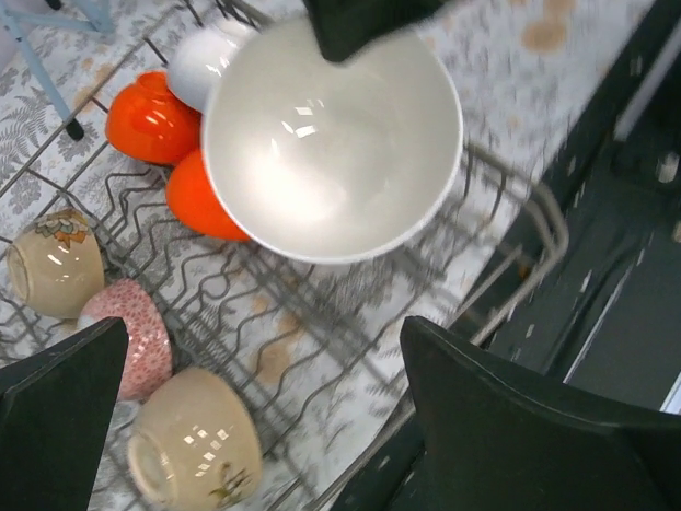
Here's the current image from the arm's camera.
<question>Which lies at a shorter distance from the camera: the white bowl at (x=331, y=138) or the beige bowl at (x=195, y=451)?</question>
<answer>Closer: the white bowl</answer>
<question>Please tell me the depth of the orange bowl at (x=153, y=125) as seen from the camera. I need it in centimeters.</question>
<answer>Depth: 45.1 cm.</answer>
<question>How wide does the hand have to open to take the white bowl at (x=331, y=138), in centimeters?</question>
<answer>Best guess: 11.9 cm.</answer>
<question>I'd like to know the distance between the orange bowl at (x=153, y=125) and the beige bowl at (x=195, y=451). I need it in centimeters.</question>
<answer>They're about 29.6 cm apart.</answer>
